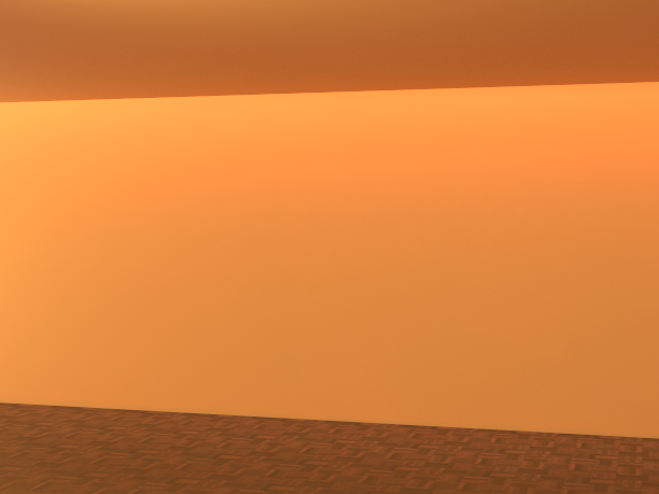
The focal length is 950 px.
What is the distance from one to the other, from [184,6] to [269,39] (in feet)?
1.74

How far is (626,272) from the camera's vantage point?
15.3ft

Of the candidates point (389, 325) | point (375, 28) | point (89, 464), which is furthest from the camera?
point (389, 325)

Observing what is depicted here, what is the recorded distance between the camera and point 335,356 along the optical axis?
5.17 m

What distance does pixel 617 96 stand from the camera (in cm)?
466

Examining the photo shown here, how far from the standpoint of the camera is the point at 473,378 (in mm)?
4931

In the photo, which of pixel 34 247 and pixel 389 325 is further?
pixel 34 247

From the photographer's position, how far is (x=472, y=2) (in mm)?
2724

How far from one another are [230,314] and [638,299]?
7.22 ft

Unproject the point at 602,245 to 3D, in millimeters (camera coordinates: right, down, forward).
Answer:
(1369, -6, 4700)

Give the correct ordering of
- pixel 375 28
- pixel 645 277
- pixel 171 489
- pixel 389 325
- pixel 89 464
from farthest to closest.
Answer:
pixel 389 325 > pixel 645 277 > pixel 89 464 > pixel 171 489 > pixel 375 28

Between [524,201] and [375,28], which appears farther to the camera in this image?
[524,201]

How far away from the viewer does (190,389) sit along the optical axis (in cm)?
546

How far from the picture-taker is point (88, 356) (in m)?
5.66

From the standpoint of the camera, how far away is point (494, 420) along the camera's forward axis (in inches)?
193

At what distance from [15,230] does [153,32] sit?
2.89m

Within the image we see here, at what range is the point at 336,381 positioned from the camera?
518 centimetres

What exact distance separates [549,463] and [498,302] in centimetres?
97

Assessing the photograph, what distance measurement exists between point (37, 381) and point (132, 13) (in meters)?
3.38

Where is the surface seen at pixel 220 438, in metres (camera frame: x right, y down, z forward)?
(-0.54, 0.96, 4.81)

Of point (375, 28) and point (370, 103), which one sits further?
point (370, 103)

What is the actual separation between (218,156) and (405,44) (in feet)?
7.10

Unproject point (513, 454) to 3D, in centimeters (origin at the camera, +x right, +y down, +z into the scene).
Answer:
(85, 97, 437)
